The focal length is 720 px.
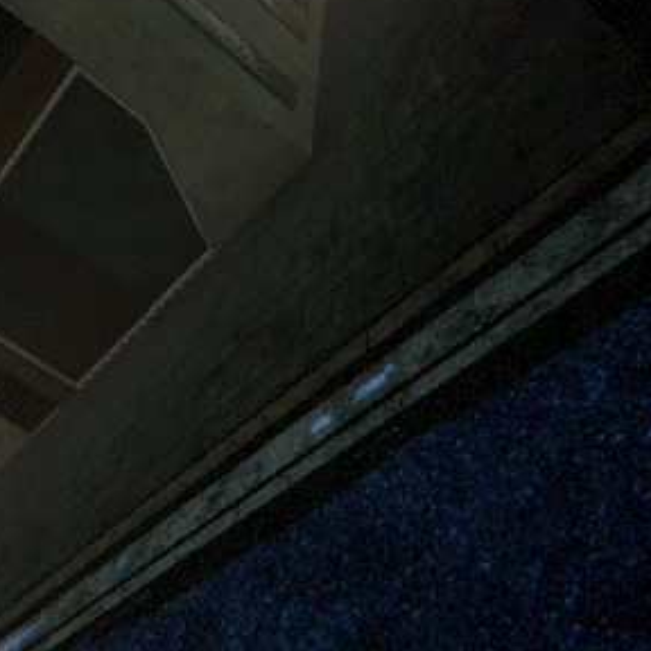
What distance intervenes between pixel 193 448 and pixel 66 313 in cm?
583

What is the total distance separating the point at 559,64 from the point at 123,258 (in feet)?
24.2

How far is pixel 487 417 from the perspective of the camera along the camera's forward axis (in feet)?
14.2

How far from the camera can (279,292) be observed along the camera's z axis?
7.92m

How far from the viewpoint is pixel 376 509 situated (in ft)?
15.0

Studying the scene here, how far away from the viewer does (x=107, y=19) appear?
8.91 meters

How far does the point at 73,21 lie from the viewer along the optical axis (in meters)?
8.92

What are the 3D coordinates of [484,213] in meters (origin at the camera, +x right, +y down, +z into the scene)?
(1.16, -0.85, 5.57)

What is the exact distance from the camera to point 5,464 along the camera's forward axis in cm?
1418

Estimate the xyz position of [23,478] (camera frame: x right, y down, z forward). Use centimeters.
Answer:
(-530, 266, 1222)

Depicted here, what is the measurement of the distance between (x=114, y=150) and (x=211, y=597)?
689 centimetres

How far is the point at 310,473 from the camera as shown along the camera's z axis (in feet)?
17.7

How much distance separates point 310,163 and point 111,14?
10.7ft

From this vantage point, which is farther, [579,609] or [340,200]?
[340,200]

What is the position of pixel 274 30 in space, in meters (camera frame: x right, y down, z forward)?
(-0.94, -5.25, 12.59)

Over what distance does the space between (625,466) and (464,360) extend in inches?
57.8

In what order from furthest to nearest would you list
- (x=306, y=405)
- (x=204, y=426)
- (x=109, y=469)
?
(x=109, y=469), (x=204, y=426), (x=306, y=405)

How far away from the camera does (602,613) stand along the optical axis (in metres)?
3.13

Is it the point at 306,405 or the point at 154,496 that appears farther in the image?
the point at 154,496

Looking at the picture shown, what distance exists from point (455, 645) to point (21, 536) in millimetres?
8425

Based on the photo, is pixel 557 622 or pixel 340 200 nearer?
pixel 557 622

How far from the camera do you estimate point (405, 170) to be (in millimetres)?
7203

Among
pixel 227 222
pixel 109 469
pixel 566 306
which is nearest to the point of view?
pixel 566 306
